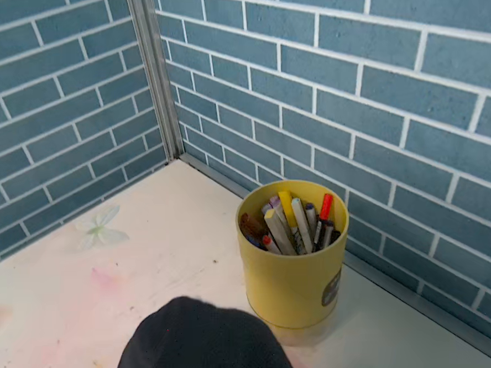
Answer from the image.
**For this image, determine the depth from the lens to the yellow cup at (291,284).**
375 mm

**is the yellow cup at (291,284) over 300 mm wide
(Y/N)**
N

